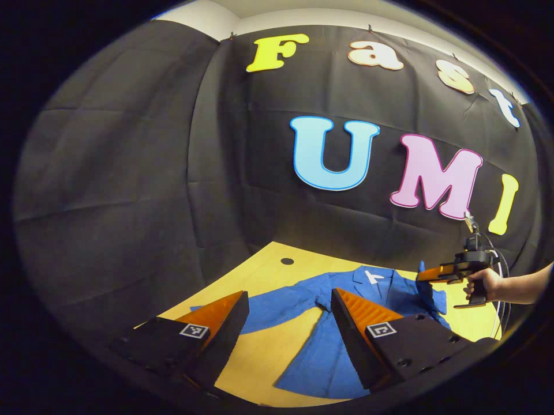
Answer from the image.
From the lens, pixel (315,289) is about 19.6 in away.
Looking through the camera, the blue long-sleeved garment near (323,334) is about 12.3 in away.
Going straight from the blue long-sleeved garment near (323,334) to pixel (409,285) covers 16.4 in.
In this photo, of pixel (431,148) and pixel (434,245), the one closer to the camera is pixel (431,148).
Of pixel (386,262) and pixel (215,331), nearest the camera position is pixel (215,331).
